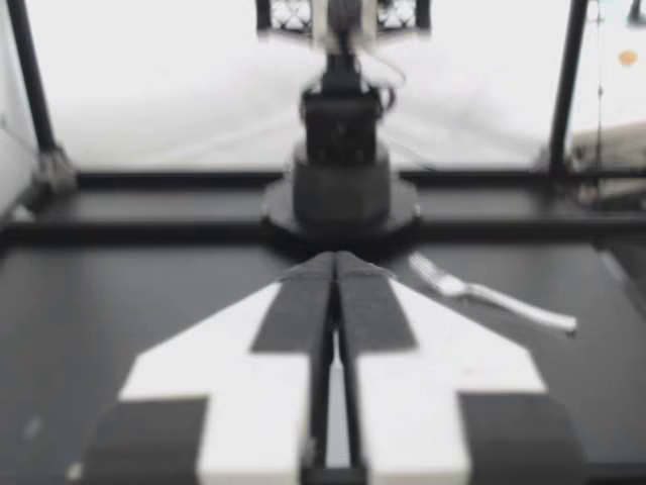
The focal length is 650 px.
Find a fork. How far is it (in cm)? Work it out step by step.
Location: (442, 282)
Edge pixels: (411, 266), (573, 333)
Apparent size = sqrt((573 - 411)**2 + (333 - 266)**2) = 175 px
True size ~ 18.4 cm
Distance = focal length * true size / apparent size = 650 * 18.4 / 175 = 68.3 cm
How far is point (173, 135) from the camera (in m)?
1.031
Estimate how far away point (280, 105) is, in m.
1.045
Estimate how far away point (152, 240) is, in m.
0.777
